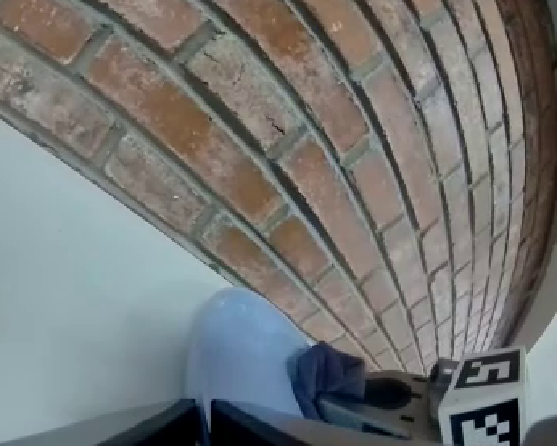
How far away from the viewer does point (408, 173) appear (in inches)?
12.67

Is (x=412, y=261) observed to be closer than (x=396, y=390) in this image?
No

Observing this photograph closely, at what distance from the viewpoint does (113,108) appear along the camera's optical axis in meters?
0.184

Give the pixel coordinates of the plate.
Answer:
(243, 348)

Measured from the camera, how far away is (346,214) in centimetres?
32.1

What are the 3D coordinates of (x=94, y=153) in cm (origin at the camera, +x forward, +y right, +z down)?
(19.1, -16.5, -7.6)

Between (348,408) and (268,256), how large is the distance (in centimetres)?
19.3

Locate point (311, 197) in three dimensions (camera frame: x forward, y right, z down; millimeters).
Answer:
(293, 37, -29)

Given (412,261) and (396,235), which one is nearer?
(396,235)

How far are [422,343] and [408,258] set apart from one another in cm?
38.6

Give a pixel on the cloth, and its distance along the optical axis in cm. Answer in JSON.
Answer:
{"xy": [332, 371], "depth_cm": 22.4}

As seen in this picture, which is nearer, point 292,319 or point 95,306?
point 95,306

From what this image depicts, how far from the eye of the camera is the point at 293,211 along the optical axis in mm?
294

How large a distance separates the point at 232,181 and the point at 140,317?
0.533ft

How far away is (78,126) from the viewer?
0.175 metres

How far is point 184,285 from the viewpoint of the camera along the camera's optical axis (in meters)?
0.224

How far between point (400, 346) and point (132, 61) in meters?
0.734

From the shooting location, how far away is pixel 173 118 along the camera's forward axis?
208mm

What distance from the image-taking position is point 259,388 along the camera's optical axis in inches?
7.09
